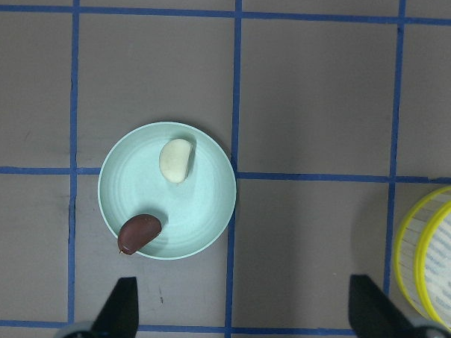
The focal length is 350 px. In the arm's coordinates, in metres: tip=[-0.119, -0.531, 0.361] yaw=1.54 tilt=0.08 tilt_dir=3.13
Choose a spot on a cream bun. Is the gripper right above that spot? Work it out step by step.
Cream bun: pixel (175, 160)
Where the gripper would land: (223, 191)
Error right in the picture: about -0.068 m
Error up in the picture: about 0.048 m
Picture right, in the arm's axes = (cos(yaw), sin(yaw)) = (cos(1.54), sin(1.54)) = (0.031, 1.000)
Picture up, in the arm's axes = (-sin(yaw), cos(yaw)) = (-1.000, 0.031)
Move = error right * picture right + error up * picture up = -0.068 * (0.031, 1.000) + 0.048 * (-1.000, 0.031) = (-0.050, -0.067) m
Goal = tip + move = (-0.119, -0.531) + (-0.050, -0.067) = (-0.169, -0.598) m
Distance to move = sqrt((-0.050)^2 + (-0.067)^2) = 0.084 m
Lined up (within 0.02 m)? 0.084 >= 0.02, so no
